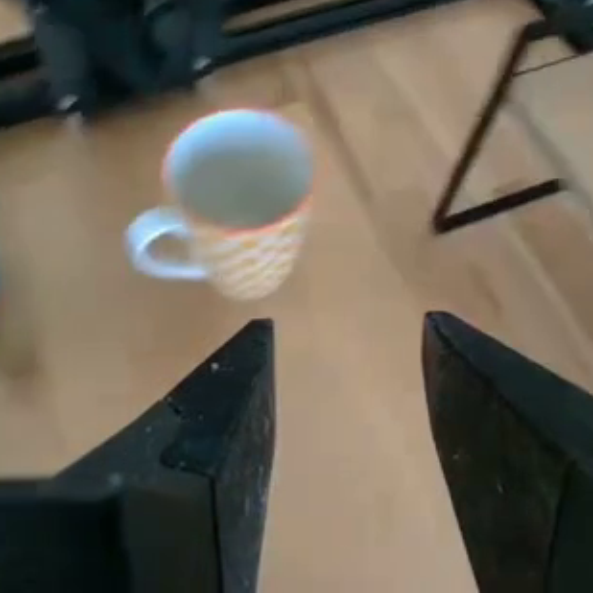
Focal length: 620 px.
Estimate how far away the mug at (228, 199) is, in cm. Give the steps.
Actual size ≈ 7.8 cm
Edge pixels: (164, 182), (306, 221)
Apparent size = √((306 − 164)² + (221 − 182)²) = 147 px
Distance = focal length × actual size / apparent size = 620 × 7.8 / 147 = 32.9 cm
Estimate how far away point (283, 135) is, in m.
0.35
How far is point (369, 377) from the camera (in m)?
0.39
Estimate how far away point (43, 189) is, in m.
0.45
